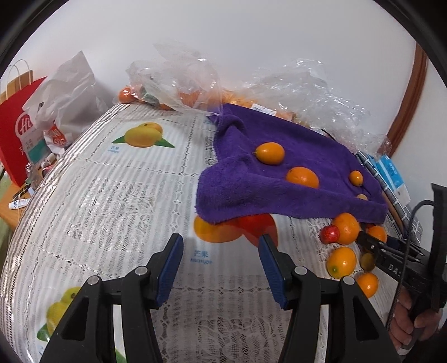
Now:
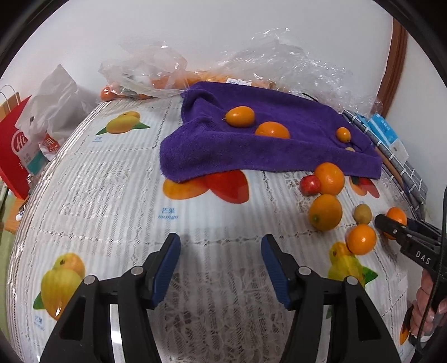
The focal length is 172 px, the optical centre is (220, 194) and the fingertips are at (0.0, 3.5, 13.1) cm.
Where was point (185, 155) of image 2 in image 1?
[224, 197]
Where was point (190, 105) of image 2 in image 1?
[223, 132]
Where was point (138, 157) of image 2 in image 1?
[163, 182]
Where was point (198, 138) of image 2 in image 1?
[241, 181]
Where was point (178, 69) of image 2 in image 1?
[215, 89]
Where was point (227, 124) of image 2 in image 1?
[257, 159]
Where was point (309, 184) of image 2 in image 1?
[330, 235]
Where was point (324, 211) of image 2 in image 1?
[342, 262]
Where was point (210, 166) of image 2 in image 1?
[244, 209]
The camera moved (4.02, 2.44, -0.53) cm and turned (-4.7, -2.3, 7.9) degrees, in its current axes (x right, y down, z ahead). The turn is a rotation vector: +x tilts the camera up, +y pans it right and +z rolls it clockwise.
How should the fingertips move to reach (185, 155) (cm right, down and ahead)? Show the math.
In image 1: (224, 197)
Lens distortion: small
Without the rotation = (224, 197) rotated by (4.7, 2.3, -7.9) degrees = (230, 182)
Shift in x = 230 - 185 = 45 px
Pixels from centre = 230 - 220 = 10 px
Depth = (focal length * move right - pixels from centre * move ahead) / shift = (172 * 4.02 - 10 * (-0.53)) / 45 = (691.44 - (-5.3)) / 45 = 696.74 / 45 = 15.5 cm
Right of the camera: about -3.3 cm
Down from the camera: about -3.6 cm
From the fingertips = (right, down, depth) - fingertips = (-3.3, -3.6, 15.5) - (0.0, 3.5, 13.1) = (-3.3, -7.1, 2.4) cm
Is that point where the fingertips would close? no
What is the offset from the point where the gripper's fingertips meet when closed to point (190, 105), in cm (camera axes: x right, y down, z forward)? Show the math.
In image 1: (223, 132)
Lens distortion: too large to triangulate
Estimated depth: about 20.7 cm
Right of the camera: about -4.1 cm
Down from the camera: about -12.0 cm
From the fingertips = (right, down, depth) - fingertips = (-4.1, -12.0, 20.7) - (0.0, 3.5, 13.1) = (-4.1, -15.5, 7.6) cm
Is that point where the fingertips would close? no
